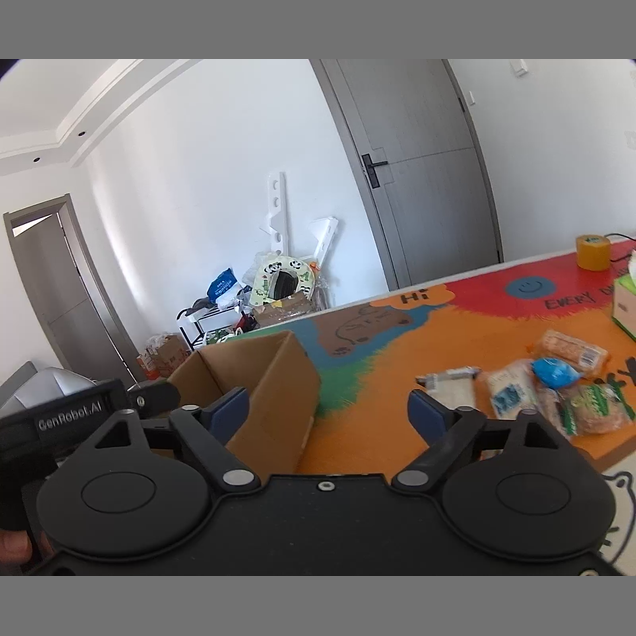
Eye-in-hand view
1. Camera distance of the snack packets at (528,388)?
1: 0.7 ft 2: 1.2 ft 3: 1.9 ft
1
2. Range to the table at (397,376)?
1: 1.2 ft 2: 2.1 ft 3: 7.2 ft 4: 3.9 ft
1
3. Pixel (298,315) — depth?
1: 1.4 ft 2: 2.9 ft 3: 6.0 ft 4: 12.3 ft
3
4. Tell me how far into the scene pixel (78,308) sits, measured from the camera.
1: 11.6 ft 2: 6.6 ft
2
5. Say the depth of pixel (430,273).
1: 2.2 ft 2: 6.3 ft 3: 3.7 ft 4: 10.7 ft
2
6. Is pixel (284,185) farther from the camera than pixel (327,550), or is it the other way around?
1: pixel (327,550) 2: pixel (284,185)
2
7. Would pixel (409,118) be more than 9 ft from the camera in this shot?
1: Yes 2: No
2
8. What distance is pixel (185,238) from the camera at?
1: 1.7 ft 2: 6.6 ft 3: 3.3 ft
2
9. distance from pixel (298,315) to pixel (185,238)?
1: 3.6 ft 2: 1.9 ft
1
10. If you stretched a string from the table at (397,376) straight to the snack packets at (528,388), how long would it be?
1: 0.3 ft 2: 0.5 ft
2
